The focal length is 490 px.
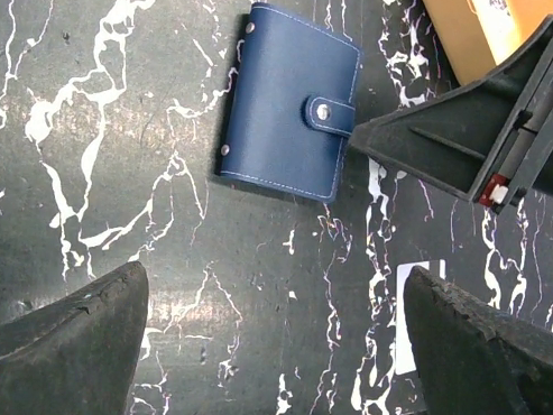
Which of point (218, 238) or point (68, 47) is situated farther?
point (218, 238)

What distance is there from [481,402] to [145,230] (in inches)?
8.28

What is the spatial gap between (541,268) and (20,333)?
48.7cm

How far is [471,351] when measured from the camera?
0.096 meters

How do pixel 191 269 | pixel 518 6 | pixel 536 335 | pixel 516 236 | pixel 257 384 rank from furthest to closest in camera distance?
pixel 516 236 → pixel 518 6 → pixel 257 384 → pixel 191 269 → pixel 536 335

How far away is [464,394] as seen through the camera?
0.323 ft

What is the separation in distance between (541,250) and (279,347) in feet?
0.988

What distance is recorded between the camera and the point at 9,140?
0.232 metres

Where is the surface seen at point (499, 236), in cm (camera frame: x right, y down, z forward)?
(20.0, 2.6, 43.0)

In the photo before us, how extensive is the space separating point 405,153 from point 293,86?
0.251ft

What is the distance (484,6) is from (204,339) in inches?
13.44

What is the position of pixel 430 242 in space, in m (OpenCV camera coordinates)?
(0.122, 0.028, 0.383)

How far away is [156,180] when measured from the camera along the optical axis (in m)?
0.270

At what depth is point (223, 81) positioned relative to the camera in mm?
288

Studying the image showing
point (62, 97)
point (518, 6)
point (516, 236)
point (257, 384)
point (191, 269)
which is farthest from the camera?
point (516, 236)

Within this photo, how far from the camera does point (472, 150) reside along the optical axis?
0.846 ft

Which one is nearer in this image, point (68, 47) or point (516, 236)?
point (68, 47)

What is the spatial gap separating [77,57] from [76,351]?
0.629ft

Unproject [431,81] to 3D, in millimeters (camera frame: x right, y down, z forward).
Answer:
(121, -98, 378)

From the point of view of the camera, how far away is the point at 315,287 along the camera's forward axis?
0.328 meters

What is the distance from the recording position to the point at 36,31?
0.237 meters

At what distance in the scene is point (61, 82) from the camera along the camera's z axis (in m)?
0.243

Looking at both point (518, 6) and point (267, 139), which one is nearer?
point (267, 139)
